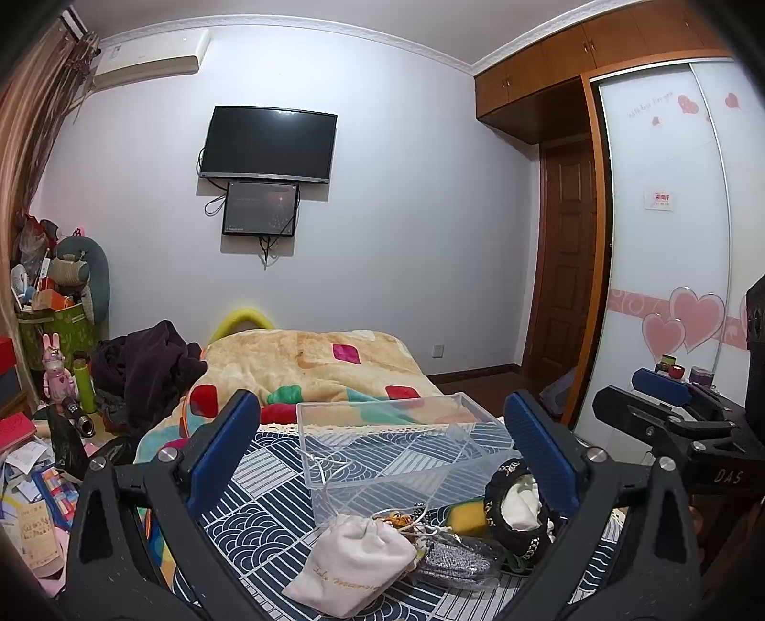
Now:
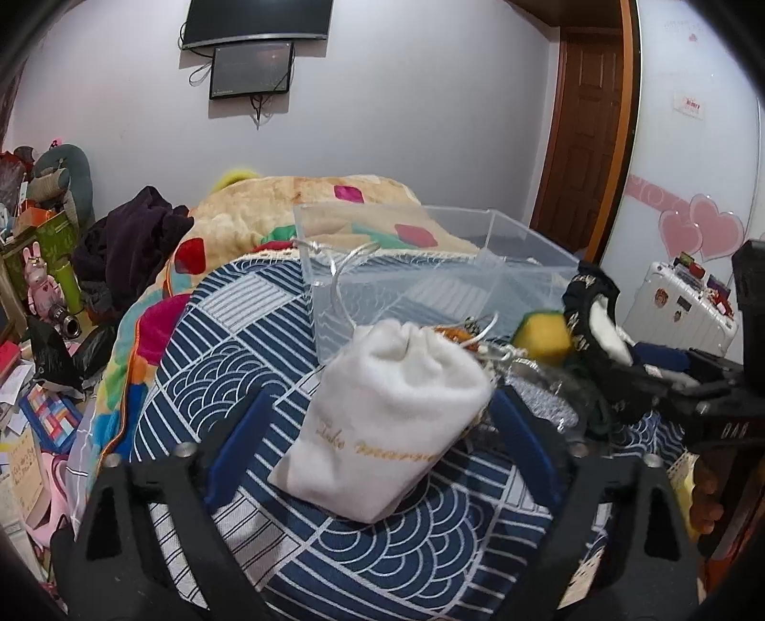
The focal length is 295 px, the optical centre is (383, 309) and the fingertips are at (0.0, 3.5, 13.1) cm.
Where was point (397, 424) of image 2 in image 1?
[357, 571]
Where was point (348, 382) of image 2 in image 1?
[330, 549]
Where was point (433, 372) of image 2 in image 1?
[379, 546]
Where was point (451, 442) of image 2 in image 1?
[389, 581]
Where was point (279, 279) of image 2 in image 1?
[285, 455]
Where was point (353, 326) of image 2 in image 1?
[337, 508]
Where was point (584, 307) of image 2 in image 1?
[499, 494]
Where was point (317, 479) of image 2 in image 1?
[312, 595]
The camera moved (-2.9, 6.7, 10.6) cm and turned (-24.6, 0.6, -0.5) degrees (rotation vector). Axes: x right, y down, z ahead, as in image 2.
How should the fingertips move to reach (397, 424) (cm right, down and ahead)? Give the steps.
In image 1: (357, 571)
Lens distortion: too large to triangulate
Depth ≈ 11.3 cm
Right of the camera ≈ 0.6 cm
Down from the camera ≈ 4.7 cm
From the fingertips = (right, down, depth) − fingertips = (0.6, 4.7, 11.3) − (0.0, 3.5, 13.1) = (0.6, 1.2, -1.8) cm
Would the fingertips close on that exact spot? yes
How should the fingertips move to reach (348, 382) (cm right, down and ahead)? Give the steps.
In image 1: (330, 549)
Lens distortion: too large to triangulate
Depth ≈ 12.2 cm
Right of the camera = (x − centre x) × depth / focal length = (348 − 383) × 12.2 / 295 = -1.4 cm
Down from the camera = (y − centre y) × depth / focal length = (382 − 309) × 12.2 / 295 = 3.0 cm
From the fingertips = (right, down, depth) − fingertips = (-1.4, 3.0, 12.2) − (0.0, 3.5, 13.1) = (-1.4, -0.5, -0.9) cm
Would the fingertips close on that exact spot? yes
